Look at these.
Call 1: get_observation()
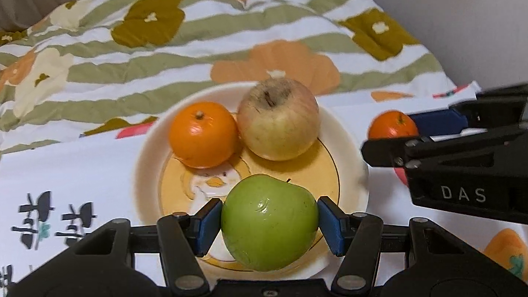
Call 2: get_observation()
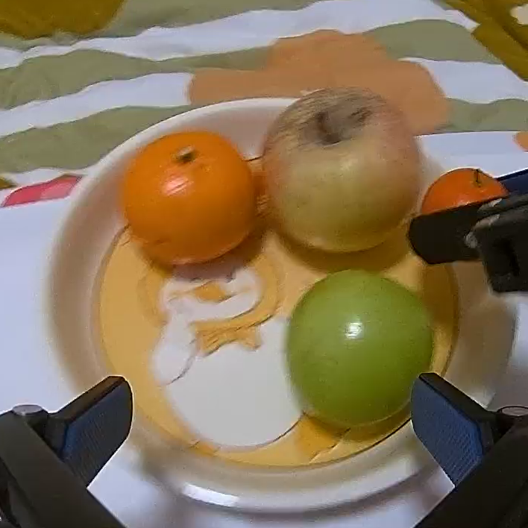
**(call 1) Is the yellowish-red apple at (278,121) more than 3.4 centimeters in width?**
yes

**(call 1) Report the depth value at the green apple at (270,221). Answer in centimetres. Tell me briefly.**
About 12.1 centimeters.

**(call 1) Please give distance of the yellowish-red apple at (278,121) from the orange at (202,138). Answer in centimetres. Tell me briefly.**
Straight line: 6.3 centimeters.

